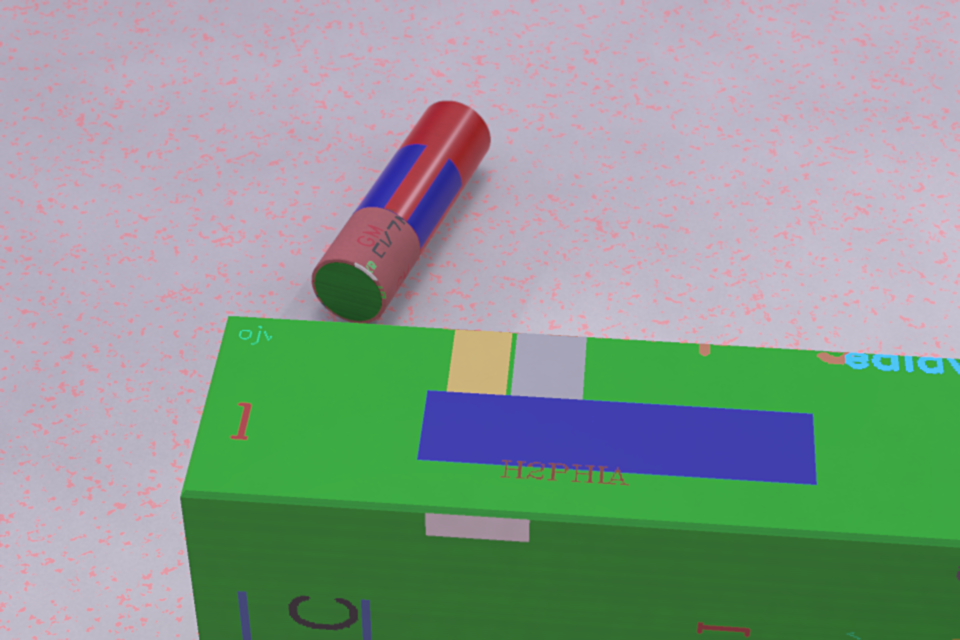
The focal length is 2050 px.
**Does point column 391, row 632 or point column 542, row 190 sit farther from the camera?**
Point column 542, row 190

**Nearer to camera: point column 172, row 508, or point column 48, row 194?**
Point column 172, row 508

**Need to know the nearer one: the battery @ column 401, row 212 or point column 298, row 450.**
Point column 298, row 450

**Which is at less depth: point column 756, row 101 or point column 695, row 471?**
Point column 695, row 471

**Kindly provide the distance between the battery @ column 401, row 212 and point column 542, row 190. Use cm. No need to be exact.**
5 centimeters

